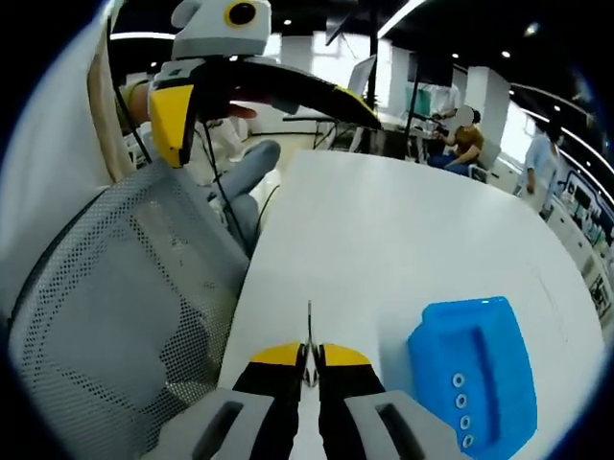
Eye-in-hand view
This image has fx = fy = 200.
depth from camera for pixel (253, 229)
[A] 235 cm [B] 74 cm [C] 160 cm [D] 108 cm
[B]
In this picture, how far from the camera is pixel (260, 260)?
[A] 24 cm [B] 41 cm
[A]
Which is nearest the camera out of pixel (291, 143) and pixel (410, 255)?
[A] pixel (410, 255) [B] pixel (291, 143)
[A]
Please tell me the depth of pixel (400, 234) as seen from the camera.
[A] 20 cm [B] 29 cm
[B]
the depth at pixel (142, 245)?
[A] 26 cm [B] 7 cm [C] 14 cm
[C]
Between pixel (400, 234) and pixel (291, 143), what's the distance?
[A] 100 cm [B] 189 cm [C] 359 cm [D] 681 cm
[C]
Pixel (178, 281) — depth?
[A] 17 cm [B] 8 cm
[A]
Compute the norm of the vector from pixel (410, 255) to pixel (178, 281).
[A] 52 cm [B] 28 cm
[B]
